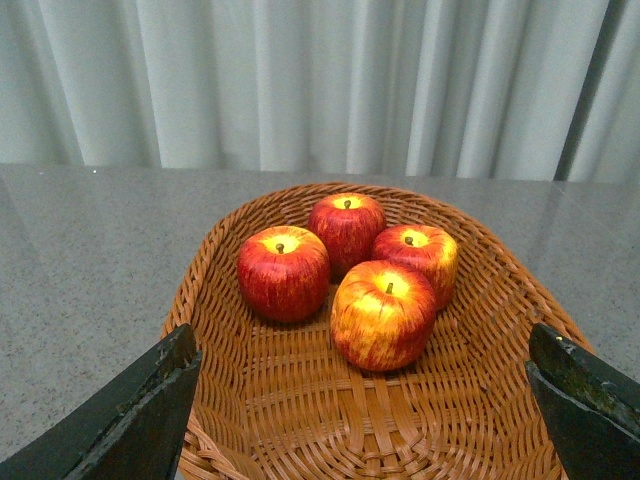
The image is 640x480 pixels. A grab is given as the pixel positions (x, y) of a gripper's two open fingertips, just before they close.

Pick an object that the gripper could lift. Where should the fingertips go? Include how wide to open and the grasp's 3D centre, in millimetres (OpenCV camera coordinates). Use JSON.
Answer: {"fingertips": [[321, 307], [446, 326]], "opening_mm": 84, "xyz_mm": [42, 48, 270]}

